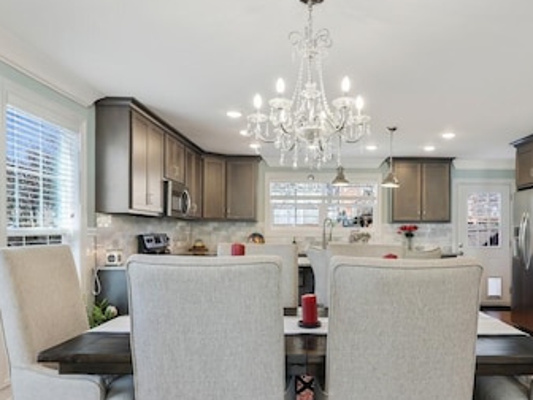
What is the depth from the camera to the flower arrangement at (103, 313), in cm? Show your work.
Opposite edges: (88, 322), (117, 309)
Physical size across the view ≈ 25.3 cm
Size in pixels = √((117 - 88)² + (322 - 309)²) = 32 px
Focal length ≈ 450 px
Depth = focal length × physical size / size in pixels = 450 × 25.3 / 32 = 355.8 cm
